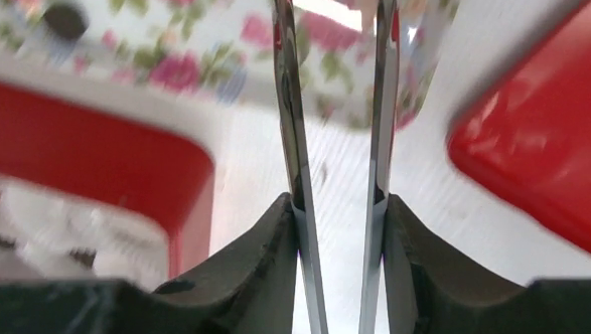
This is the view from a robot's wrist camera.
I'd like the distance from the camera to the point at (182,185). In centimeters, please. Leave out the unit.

25.3

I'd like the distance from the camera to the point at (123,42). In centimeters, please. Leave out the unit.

22.6

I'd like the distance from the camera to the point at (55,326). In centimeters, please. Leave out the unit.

3.5

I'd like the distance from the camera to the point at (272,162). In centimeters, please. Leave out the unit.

26.8

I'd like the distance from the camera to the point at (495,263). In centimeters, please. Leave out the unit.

28.8

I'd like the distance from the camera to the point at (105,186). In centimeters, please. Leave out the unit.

23.6

